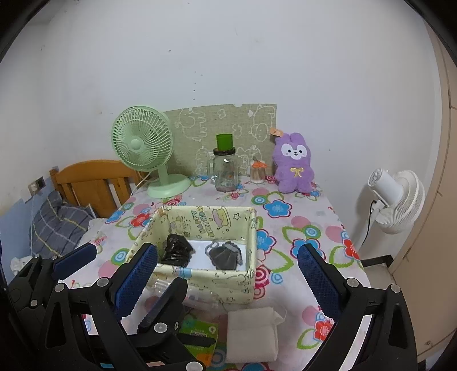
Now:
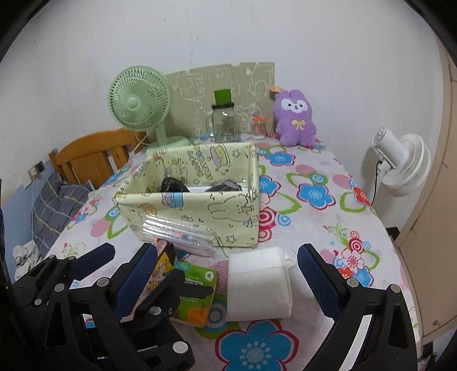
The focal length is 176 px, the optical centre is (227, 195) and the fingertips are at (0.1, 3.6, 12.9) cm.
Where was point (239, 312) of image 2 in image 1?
[236, 357]
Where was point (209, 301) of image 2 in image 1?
[212, 349]
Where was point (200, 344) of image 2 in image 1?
out of view
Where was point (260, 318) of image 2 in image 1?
[252, 361]
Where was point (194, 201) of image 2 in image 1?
[201, 276]
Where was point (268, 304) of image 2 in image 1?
[258, 352]
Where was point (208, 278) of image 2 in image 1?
[212, 331]
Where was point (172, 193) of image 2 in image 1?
[182, 268]
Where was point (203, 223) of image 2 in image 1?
[207, 288]
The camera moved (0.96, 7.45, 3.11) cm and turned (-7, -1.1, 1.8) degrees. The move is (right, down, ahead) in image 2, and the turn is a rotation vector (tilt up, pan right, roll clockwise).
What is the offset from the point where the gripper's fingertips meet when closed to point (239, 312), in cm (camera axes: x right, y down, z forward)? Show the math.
Match in image 1: (236, 357)
Lens distortion: too large to triangulate
Depth by eye ≈ 15.6 cm
Right of the camera ≈ 1.3 cm
Down from the camera ≈ 12.3 cm
From the fingertips = (right, down, depth) − fingertips = (1.3, 12.3, 15.6) − (0.1, 3.6, 12.9) = (1.2, 8.7, 2.7) cm
Would the fingertips close on that exact spot? no
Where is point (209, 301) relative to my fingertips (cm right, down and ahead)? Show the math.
Match in image 1: (212, 349)
Lens distortion: too large to triangulate
Depth by eye ≈ 16.6 cm
Right of the camera ≈ -1.9 cm
Down from the camera ≈ 11.5 cm
From the fingertips = (right, down, depth) − fingertips = (-1.9, 11.5, 16.6) − (0.1, 3.6, 12.9) = (-2.0, 7.9, 3.7) cm
Would the fingertips close on that exact spot? no
